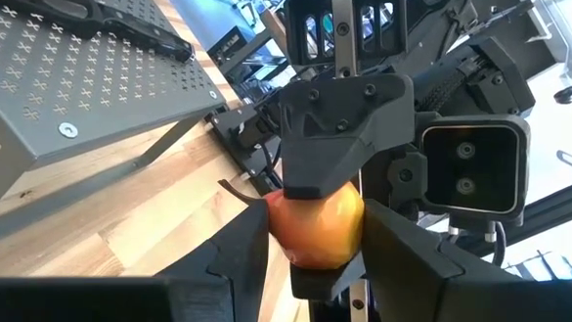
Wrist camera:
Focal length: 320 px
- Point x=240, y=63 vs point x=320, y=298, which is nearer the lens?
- Point x=320, y=298
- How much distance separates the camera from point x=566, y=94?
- 3282 mm
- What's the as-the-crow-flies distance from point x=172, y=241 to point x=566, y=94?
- 4336 mm
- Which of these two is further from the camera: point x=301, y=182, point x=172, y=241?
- Point x=172, y=241
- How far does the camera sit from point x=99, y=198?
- 316 mm
